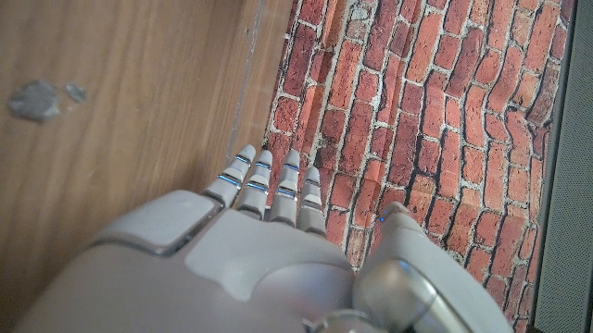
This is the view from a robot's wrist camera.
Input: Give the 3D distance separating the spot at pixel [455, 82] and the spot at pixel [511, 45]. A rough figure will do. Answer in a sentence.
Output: It comes to 194 mm.
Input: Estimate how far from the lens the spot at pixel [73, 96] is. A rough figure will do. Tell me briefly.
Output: Looks like 80 mm.
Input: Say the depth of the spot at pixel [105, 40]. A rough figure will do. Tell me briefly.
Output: Roughly 87 mm.
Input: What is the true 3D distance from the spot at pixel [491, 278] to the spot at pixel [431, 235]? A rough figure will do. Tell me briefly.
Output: Approximately 203 mm.
